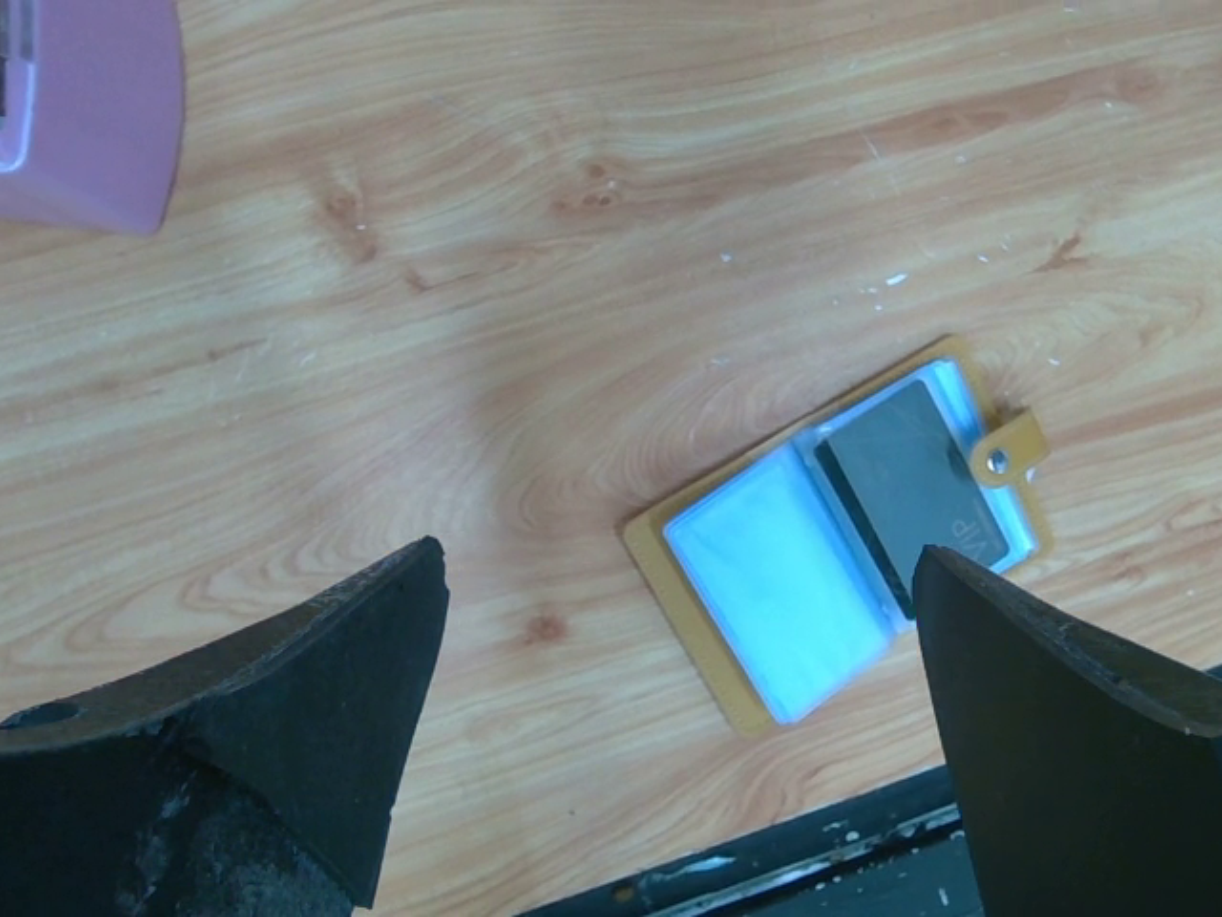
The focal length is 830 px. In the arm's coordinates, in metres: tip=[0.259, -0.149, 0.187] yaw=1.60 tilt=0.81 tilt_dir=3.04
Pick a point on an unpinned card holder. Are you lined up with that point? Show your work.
Unpinned card holder: at (776, 553)
Where the gripper would land if lowered vertically: (614, 470)
Error right in the image ≈ 0.062 m
Error up in the image ≈ -0.030 m
Image right, in the arm's axes = (cos(yaw), sin(yaw)) = (cos(1.60), sin(1.60)) = (-0.029, 1.000)
Image up, in the arm's axes = (-sin(yaw), cos(yaw)) = (-1.000, -0.029)
Move = error right × image right + error up × image up = 0.062 × (-0.029, 1.000) + (-0.030) × (-1.000, -0.029) = (0.028, 0.063) m
New position = tip + move = (0.259, -0.149) + (0.028, 0.063) = (0.287, -0.086) m
Length of the move = √(0.028² + 0.063²) = 0.069 m
Lined up (within 0.02 m)? 0.069 ≥ 0.02, so no
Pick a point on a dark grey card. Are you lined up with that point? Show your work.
Dark grey card: at (894, 463)
Where the gripper would land if lowered vertically: (614, 470)
Error right in the image ≈ 0.110 m
Error up in the image ≈ 0.005 m
Image right, in the arm's axes = (cos(yaw), sin(yaw)) = (cos(1.60), sin(1.60)) = (-0.029, 1.000)
Image up, in the arm's axes = (-sin(yaw), cos(yaw)) = (-1.000, -0.029)
Move = error right × image right + error up × image up = 0.110 × (-0.029, 1.000) + 0.005 × (-1.000, -0.029) = (-0.008, 0.110) m
New position = tip + move = (0.259, -0.149) + (-0.008, 0.110) = (0.251, -0.039) m
Length of the move = √((-0.008)² + 0.110²) = 0.110 m
Lined up (within 0.02 m)? 0.110 ≥ 0.02, so no
